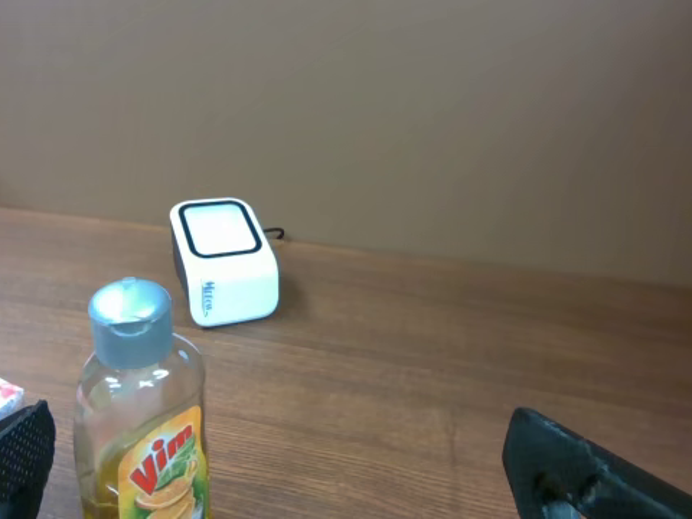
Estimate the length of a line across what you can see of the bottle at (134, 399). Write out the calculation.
Physical span ≈ 5.2 cm
Opposite edges: (78, 402), (201, 397)
Apparent span = √((201 - 78)² + (402 - 397)²) = 123 px
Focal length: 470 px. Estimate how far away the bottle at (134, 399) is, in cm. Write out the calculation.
Depth = focal length × physical span / apparent span = 470 × 5.2 / 123 = 19.9 cm
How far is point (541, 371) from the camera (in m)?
0.41
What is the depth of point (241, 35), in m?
0.54
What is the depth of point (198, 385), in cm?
21.1
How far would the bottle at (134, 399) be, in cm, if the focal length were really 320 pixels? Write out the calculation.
Depth = focal length × physical span / apparent span = 320 × 5.2 / 123 = 13.5 cm
